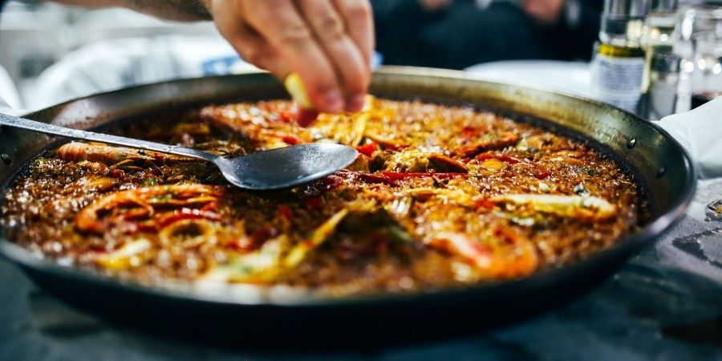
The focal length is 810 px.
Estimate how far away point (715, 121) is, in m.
0.608
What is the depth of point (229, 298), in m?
0.401
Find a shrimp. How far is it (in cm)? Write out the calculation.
Pixel: (149, 207)
Opposite edges: (75, 218), (221, 194)
Apparent size = √((221 - 75)² + (218 - 194)²) = 148 px
Actual size ≈ 9.5 cm
Depth = focal length × actual size / apparent size = 810 × 9.5 / 148 = 52.0 cm
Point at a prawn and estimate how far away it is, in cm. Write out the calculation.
Pixel: (111, 153)
Opposite edges: (58, 150), (193, 160)
Apparent size = √((193 - 58)² + (160 - 150)²) = 135 px
Actual size ≈ 10.2 cm
Depth = focal length × actual size / apparent size = 810 × 10.2 / 135 = 61.2 cm
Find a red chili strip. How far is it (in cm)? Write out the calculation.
Pixel: (188, 216)
Opposite edges: (158, 222), (217, 213)
Apparent size = √((217 - 158)² + (222 - 213)²) = 60 px
Actual size ≈ 3.8 cm
Depth = focal length × actual size / apparent size = 810 × 3.8 / 60 = 51.3 cm
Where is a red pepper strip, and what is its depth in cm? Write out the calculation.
Pixel: (421, 175)
Opposite edges: (382, 174), (467, 175)
Apparent size = √((467 - 382)² + (175 - 174)²) = 85 px
Actual size ≈ 6.1 cm
Depth = focal length × actual size / apparent size = 810 × 6.1 / 85 = 58.1 cm
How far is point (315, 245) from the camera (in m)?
0.481
